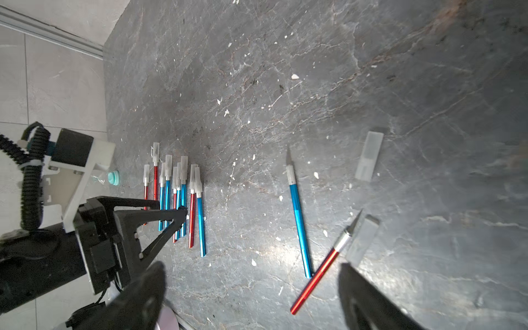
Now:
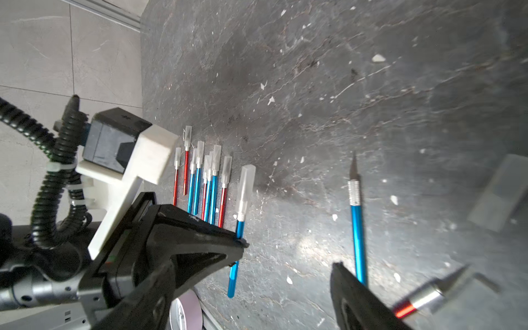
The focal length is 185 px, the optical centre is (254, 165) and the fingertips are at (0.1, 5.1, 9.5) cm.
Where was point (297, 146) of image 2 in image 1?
[249, 147]
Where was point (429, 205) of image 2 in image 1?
[336, 174]
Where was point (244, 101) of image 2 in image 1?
[205, 115]
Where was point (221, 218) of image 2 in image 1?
[192, 223]
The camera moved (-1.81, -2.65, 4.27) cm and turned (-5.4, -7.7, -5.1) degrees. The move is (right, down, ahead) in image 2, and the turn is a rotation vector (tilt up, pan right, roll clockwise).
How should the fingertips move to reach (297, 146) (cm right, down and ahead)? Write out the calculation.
Match in image 1: (249, 147)
Lens distortion: small
With the camera's turn undone = (249, 147) rotated by (5.4, 7.7, 5.1) degrees = (276, 130)
Parallax in x = 276 − 297 = -21 px
Pixels from centre = 276 − 254 = 22 px
Depth = (focal length × move right − pixels from centre × move ahead) / parallax = (185 × (-1.81) − 22 × 4.27) / (-21) = (-334.85 − 93.94) / (-21) = -428.79 / (-21) = 20.4 cm
Right of the camera ≈ 4.8 cm
Down from the camera ≈ -1.9 cm
Offset = (right, down, depth) − fingertips = (4.8, -1.9, 20.4) − (0.1, 5.1, 9.5) = (4.7, -7.0, 10.9) cm
Would the fingertips close on that exact spot? no
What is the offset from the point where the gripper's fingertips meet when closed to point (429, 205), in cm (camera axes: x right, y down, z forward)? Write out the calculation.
Match in image 1: (336, 174)
Lens distortion: small
With the camera's turn undone = (336, 174) rotated by (5.4, 7.7, 5.1) degrees = (367, 166)
Parallax in x = 367 − 429 = -62 px
Pixels from centre = 367 − 254 = 113 px
Depth = (focal length × move right − pixels from centre × move ahead) / parallax = (185 × (-1.81) − 113 × 4.27) / (-62) = (-334.85 − 482.51) / (-62) = -817.36 / (-62) = 13.2 cm
Right of the camera ≈ 12.6 cm
Down from the camera ≈ 2.7 cm
Offset = (right, down, depth) − fingertips = (12.6, 2.7, 13.2) − (0.1, 5.1, 9.5) = (12.5, -2.4, 3.7) cm
Would the fingertips close on that exact spot? no
